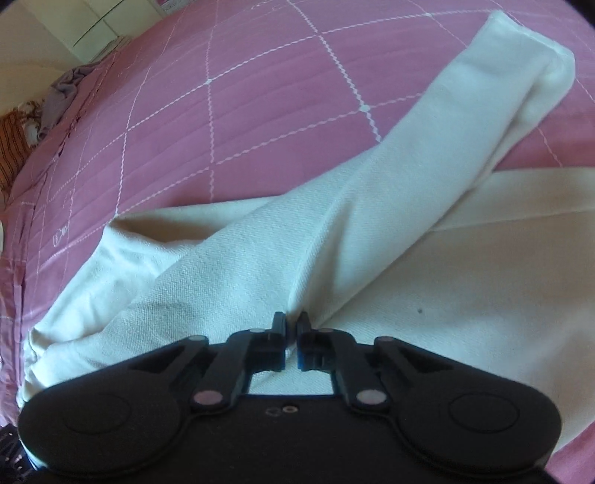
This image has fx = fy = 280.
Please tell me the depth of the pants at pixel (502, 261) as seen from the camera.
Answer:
13.0 centimeters.
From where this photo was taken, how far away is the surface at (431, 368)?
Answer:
7.1 centimeters.
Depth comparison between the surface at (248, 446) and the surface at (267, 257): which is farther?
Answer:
The surface at (267, 257).
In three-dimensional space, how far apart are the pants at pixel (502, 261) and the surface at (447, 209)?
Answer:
4.7 centimeters.
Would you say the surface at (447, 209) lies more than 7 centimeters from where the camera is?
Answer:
Yes.
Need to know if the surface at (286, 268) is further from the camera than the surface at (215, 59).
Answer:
No.
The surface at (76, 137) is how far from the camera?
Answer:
45.5 centimeters.
